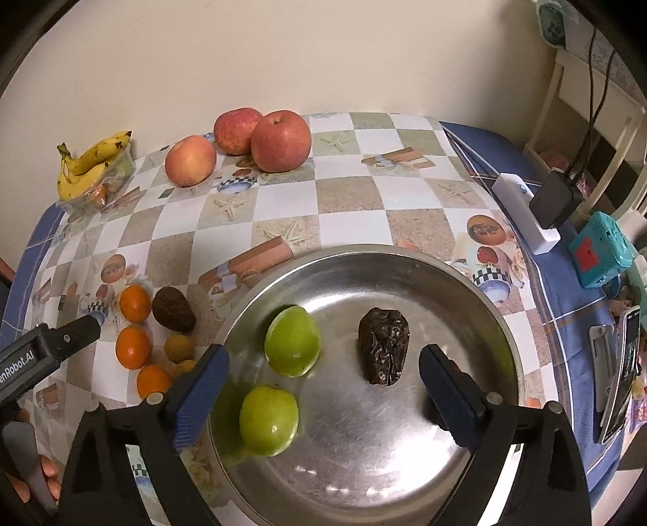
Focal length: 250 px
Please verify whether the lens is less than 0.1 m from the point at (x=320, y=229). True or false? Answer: False
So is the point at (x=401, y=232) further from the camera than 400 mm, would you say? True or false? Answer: False
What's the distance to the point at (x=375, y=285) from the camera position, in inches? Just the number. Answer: 7.9
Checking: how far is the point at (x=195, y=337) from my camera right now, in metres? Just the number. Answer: 0.194
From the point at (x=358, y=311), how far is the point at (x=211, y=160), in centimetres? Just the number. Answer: 26.7
